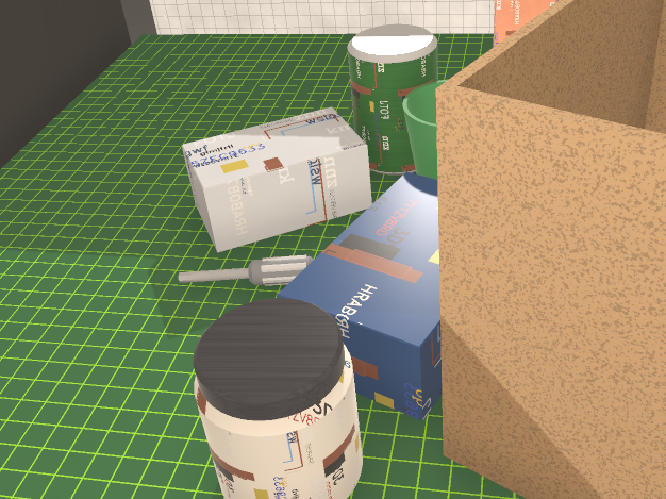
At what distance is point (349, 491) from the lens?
40.9 centimetres

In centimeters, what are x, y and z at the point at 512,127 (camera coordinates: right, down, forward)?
(6.7, -4.6, 28.9)

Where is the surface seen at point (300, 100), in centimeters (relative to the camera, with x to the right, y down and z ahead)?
(-3.4, -15.4, 80.9)

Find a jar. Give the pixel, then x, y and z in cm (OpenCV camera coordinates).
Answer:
(279,411), at (-2.4, 7.3, 35.5)

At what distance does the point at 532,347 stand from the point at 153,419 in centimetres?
24.2

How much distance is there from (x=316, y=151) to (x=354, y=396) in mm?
255

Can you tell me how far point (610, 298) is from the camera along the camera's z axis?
0.302 m

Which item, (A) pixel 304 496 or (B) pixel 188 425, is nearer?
(A) pixel 304 496

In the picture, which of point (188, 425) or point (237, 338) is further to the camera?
point (188, 425)

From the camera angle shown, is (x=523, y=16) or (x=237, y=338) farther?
(x=523, y=16)

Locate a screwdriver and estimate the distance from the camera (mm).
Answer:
[256,271], 556 mm

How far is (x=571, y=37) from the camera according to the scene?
0.379 meters

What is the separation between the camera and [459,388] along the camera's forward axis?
0.393m

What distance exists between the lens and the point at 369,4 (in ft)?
3.231

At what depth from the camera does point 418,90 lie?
605mm

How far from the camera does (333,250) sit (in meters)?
0.495

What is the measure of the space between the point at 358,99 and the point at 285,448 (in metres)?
0.357

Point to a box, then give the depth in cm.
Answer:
[278, 177], 58.8 cm

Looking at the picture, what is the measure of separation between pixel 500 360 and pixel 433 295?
3.73 inches

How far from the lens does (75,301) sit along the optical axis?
57.4cm

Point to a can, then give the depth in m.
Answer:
(384,88), 0.622 m
